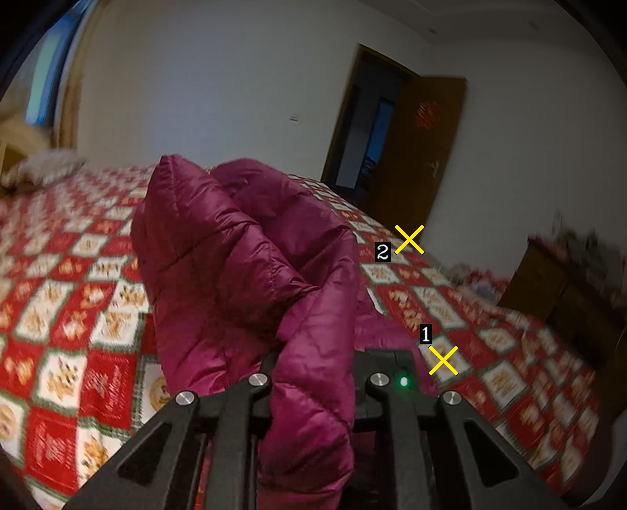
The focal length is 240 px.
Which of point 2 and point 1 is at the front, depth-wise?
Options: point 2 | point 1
point 1
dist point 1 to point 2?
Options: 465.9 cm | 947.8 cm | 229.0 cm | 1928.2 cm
229.0 cm
